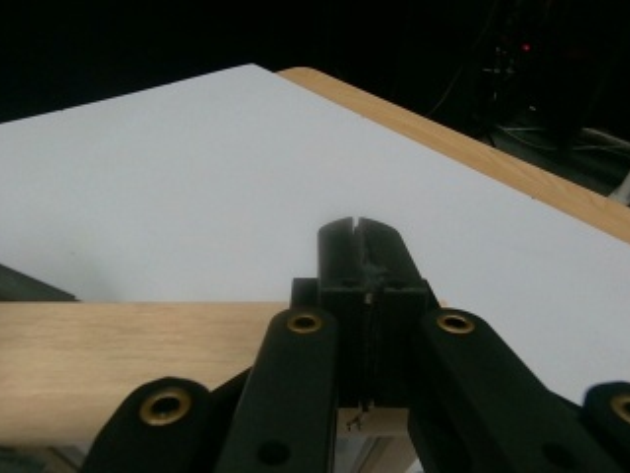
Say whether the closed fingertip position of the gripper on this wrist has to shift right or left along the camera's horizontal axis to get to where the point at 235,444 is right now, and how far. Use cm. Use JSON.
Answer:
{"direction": "left", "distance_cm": 1.7}

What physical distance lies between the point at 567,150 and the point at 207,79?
1461 mm

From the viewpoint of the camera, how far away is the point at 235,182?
36.5 cm

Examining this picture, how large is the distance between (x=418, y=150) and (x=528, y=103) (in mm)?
1806

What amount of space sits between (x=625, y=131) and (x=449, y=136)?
62.01 inches

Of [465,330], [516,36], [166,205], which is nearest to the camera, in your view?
[465,330]

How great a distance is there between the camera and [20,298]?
121 mm

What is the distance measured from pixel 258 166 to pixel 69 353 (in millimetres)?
312

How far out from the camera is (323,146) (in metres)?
0.422

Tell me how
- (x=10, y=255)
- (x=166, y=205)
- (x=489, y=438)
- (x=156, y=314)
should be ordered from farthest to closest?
(x=166, y=205), (x=10, y=255), (x=156, y=314), (x=489, y=438)

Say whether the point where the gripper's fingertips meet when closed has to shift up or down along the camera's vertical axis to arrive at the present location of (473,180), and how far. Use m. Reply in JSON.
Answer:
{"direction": "up", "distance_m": 0.058}

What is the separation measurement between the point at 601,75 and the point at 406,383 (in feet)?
5.469

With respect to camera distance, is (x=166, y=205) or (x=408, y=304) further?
(x=166, y=205)

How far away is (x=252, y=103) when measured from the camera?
0.488 meters

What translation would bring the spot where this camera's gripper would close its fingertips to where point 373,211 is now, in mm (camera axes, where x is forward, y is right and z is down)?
(234, 39, -26)

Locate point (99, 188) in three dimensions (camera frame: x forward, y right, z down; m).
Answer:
(0.346, -0.176, -0.039)

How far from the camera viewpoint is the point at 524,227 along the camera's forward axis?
344 millimetres

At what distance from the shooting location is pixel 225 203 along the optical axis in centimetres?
34.1

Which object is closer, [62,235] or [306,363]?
[306,363]

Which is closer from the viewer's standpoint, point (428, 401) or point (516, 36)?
point (428, 401)

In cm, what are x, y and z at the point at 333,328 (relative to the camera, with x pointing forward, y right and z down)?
(6.9, 0.3, 1.5)

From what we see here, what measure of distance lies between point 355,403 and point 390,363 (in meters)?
0.011

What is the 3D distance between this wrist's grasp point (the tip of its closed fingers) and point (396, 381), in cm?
3.8

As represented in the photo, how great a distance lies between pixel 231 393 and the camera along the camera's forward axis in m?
0.064

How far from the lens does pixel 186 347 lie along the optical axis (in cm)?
9.2

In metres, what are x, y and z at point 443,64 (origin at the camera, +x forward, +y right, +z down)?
(1.402, 0.423, -0.566)

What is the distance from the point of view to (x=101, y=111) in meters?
0.448
